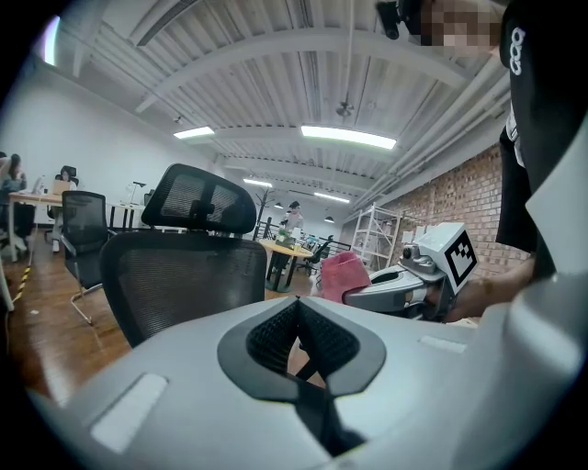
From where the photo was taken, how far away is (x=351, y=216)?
4.398 metres

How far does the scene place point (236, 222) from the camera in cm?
44.1

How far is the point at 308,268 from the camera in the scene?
352.0cm

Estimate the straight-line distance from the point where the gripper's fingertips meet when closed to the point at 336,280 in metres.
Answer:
0.083

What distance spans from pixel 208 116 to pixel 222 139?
0.668 meters

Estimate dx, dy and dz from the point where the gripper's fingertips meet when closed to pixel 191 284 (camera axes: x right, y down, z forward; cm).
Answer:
(-27.6, 8.0, 18.8)

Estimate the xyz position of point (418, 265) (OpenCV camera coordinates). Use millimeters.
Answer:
(168, 45, 151)

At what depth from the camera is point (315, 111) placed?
67.29 inches

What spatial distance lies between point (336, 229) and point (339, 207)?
75.9cm

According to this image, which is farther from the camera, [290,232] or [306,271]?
[306,271]

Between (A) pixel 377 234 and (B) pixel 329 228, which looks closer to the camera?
(A) pixel 377 234

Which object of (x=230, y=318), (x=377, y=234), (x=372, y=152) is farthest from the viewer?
(x=377, y=234)

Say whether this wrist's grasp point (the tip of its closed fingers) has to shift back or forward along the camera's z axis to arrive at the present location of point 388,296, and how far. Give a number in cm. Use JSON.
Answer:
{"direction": "forward", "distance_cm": 3.1}

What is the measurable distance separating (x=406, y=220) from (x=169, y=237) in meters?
2.971

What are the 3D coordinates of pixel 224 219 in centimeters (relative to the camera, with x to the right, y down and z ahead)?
(-22.2, -4.0, 40.6)

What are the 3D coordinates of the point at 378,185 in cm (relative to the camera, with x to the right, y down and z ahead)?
(198.2, -112.7, 295.6)

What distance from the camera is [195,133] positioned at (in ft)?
6.445

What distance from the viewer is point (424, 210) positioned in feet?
5.624

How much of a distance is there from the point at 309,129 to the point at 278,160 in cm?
250.5

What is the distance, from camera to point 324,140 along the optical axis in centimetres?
220.6

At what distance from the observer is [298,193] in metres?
4.716

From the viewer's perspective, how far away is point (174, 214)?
0.891 ft

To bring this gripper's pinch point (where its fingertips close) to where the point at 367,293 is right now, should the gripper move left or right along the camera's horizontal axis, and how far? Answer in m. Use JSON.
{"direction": "right", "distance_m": 0.082}

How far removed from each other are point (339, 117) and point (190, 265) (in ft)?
8.131

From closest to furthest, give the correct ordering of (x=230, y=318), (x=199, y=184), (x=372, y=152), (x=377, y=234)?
1. (x=230, y=318)
2. (x=199, y=184)
3. (x=372, y=152)
4. (x=377, y=234)

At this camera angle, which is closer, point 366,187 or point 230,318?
point 230,318

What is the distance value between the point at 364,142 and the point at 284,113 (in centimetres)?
145.1
